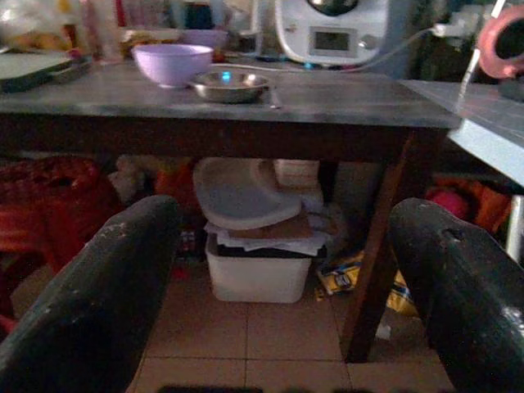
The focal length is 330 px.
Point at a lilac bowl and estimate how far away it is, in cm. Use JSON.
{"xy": [191, 57], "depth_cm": 55.4}
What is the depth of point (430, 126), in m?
0.518
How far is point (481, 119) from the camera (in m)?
0.522
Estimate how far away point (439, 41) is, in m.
0.933
